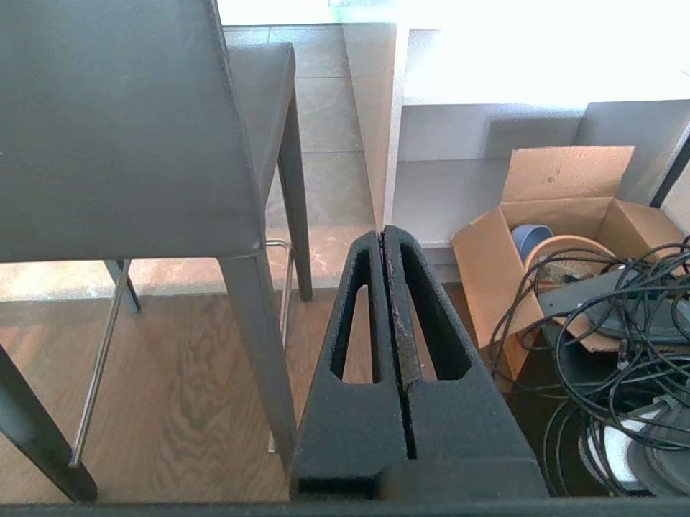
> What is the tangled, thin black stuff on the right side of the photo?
Black cables
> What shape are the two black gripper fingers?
They are long and tapered, narrowing toward their tips, with elongated openings through them.
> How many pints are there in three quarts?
Six pints
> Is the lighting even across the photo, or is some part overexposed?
It is uneven, with the top right washed out by bright light.
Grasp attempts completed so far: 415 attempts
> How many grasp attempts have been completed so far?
So far, 415 grasp attempts have been completed.
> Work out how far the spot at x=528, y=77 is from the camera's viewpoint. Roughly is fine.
82 cm
